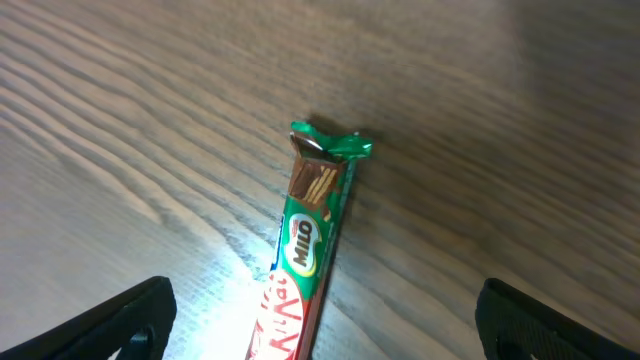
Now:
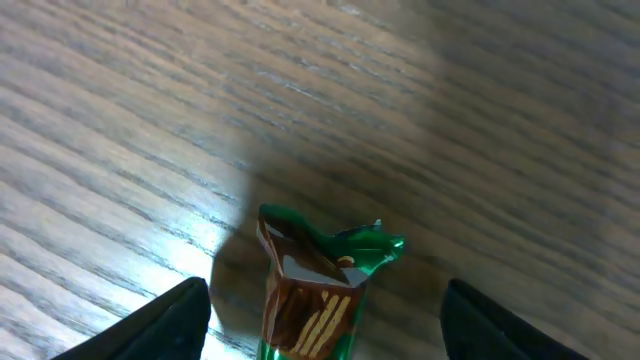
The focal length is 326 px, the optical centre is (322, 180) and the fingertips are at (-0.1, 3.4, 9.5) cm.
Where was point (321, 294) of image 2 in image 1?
[320, 167]
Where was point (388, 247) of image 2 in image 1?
[360, 147]
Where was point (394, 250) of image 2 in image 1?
[364, 151]
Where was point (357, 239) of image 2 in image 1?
[343, 142]
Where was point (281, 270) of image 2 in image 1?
[300, 155]
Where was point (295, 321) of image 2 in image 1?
[306, 182]
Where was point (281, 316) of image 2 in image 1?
[298, 179]
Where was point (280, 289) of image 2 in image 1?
[298, 163]
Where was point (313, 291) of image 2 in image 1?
[316, 165]
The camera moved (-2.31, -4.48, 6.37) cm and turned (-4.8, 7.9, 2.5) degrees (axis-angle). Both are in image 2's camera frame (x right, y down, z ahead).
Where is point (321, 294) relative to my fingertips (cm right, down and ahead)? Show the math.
Match in image 1: (320, 167)
Lens distortion: small
Without the rotation = (320, 167) rotated by (4.8, -7.9, -2.5) degrees = (273, 140)
Disparity in y = 140 - 294 = -154 px
Pixels from centre = 140 - 180 = -40 px
Depth = (focal length * move down - pixels from centre * move ahead) / disparity = (326 * (-4.48) - (-40) * 6.37) / (-154) = (-1460.48 - (-254.8)) / (-154) = -1205.68 / (-154) = 7.8 cm
Right of the camera = (x - centre x) * depth / focal length = (321 - 322) * 7.8 / 326 = 0.0 cm
Down from the camera = (y - centre y) * depth / focal length = (294 - 180) * 7.8 / 326 = 2.7 cm
Offset = (right, down, depth) - fingertips = (0.0, 2.7, 7.8) - (-0.1, 3.4, 9.5) = (0.1, -0.7, -1.7) cm
Is that point where the fingertips would close? maybe
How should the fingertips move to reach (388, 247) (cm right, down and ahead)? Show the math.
Match in image 1: (360, 147)
Lens distortion: small
Without the rotation = (360, 147) rotated by (4.8, -7.9, -2.5) degrees = (313, 119)
Disparity in y = 119 - 247 = -128 px
Pixels from centre = 119 - 180 = -61 px
Depth = (focal length * move down - pixels from centre * move ahead) / disparity = (326 * (-4.48) - (-61) * 6.37) / (-128) = (-1460.48 - (-388.57)) / (-128) = -1071.91 / (-128) = 8.4 cm
Right of the camera = (x - centre x) * depth / focal length = (388 - 322) * 8.4 / 326 = 1.7 cm
Down from the camera = (y - centre y) * depth / focal length = (247 - 180) * 8.4 / 326 = 1.7 cm
Offset = (right, down, depth) - fingertips = (1.7, 1.7, 8.4) - (-0.1, 3.4, 9.5) = (1.8, -1.7, -1.1) cm
Is that point where the fingertips would close? no
